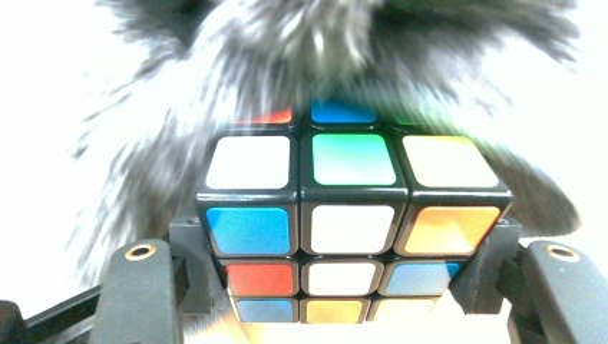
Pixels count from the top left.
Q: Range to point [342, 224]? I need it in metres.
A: 0.067m
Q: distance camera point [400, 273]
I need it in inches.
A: 3.1in
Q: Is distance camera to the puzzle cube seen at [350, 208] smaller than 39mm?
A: no
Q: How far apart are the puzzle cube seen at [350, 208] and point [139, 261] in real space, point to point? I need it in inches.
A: 1.7in
